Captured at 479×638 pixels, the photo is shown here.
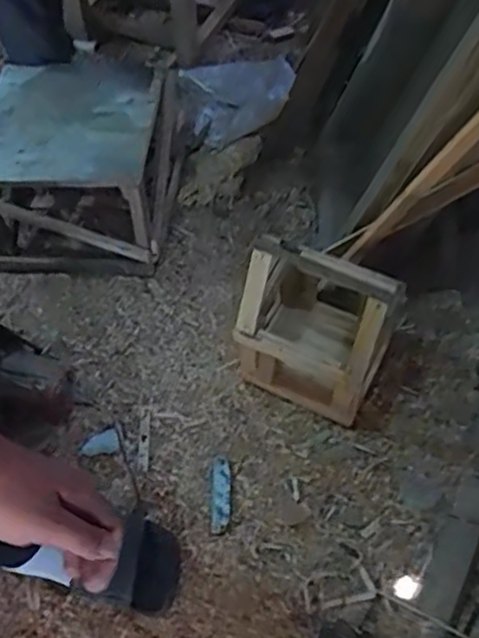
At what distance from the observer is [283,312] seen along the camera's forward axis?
45.62 inches

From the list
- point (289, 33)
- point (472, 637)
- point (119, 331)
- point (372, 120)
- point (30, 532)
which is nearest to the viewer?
point (30, 532)

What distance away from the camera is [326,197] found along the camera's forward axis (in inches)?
51.96

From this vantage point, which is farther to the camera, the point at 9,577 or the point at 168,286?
the point at 168,286

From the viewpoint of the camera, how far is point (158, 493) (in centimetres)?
102.0

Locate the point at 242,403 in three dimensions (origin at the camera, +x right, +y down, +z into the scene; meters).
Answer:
(0.006, 0.141, 1.123)

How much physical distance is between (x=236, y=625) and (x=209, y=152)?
91.9cm

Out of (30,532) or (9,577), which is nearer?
(30,532)

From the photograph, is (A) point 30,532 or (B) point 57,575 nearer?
(A) point 30,532

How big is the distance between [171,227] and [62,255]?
0.696ft

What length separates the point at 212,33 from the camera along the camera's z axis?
5.472 feet

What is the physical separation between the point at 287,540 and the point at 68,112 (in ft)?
2.604

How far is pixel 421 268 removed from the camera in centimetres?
126.0

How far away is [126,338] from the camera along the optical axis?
1.188 meters

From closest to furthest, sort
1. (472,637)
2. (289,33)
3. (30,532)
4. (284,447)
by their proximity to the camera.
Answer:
(30,532) < (472,637) < (284,447) < (289,33)

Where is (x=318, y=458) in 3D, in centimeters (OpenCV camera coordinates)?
(12.4, 21.8, 105.7)

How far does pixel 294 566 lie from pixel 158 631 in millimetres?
208

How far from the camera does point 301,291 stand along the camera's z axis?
1177 mm

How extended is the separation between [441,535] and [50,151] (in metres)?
0.872

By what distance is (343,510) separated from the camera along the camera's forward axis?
101.3cm

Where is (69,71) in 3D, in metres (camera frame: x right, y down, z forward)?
(-0.306, -0.447, 1.235)

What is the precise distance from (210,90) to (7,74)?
1.578ft

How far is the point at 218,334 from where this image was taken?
46.87 inches
